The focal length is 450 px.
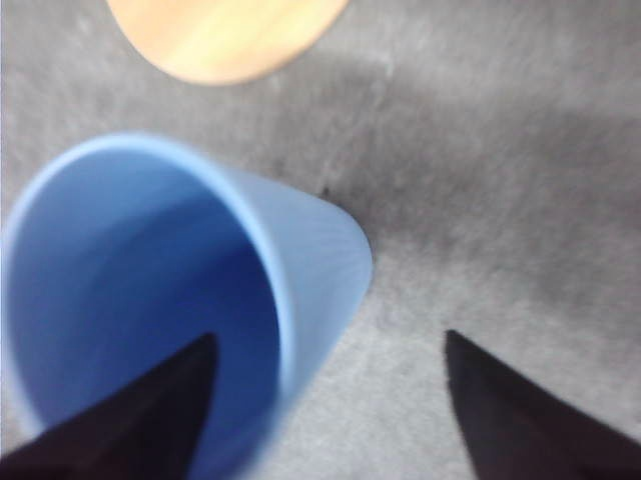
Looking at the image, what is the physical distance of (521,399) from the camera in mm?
88

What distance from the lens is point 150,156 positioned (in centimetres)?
10.7

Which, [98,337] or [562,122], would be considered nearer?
[98,337]

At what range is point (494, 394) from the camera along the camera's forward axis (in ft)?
0.30

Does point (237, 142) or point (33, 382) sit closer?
point (33, 382)

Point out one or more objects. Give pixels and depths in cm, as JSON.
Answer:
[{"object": "cup", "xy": [150, 300], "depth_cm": 15.4}]

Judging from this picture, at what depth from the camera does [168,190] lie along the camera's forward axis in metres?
0.14

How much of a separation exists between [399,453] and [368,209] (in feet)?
0.34

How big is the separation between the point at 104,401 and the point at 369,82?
15.4cm

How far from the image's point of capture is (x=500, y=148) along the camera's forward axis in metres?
0.17

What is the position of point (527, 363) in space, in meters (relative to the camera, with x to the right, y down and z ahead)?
(0.074, 0.047, 0.171)

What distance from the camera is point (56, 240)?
0.401ft

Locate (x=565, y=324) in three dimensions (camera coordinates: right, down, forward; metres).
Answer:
(0.086, 0.031, 0.166)

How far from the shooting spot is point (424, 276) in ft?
0.60

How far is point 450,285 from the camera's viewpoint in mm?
181

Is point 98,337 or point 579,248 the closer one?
point 98,337

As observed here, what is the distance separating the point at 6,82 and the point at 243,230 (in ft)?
0.66

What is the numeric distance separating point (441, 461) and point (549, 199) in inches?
4.40
